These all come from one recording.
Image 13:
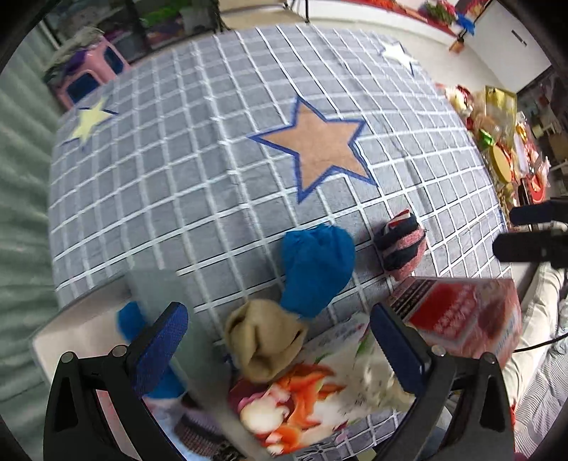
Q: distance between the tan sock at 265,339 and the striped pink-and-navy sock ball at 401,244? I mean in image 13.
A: 148 millimetres
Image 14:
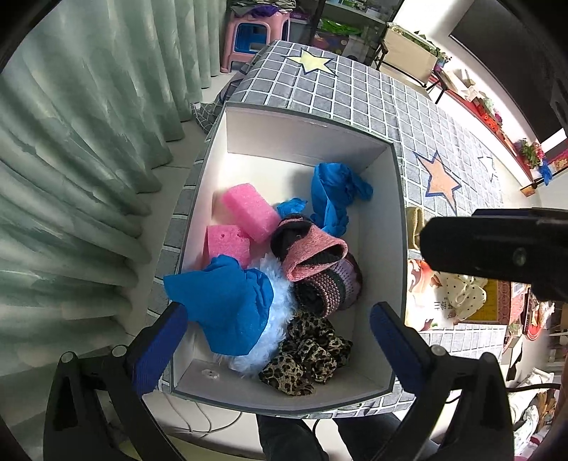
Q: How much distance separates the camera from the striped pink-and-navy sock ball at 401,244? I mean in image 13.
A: 184 millimetres
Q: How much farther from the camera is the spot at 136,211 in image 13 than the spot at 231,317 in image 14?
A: 56 millimetres
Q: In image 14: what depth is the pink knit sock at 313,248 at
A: 192 millimetres
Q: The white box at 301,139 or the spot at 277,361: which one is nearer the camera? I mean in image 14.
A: The spot at 277,361
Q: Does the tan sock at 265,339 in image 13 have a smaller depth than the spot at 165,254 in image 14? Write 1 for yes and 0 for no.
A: 1
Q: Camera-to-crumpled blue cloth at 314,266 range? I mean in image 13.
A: 157 millimetres
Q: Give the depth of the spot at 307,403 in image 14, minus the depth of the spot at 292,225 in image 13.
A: -75 millimetres
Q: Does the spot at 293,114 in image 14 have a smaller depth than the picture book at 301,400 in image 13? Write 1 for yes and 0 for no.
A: 0
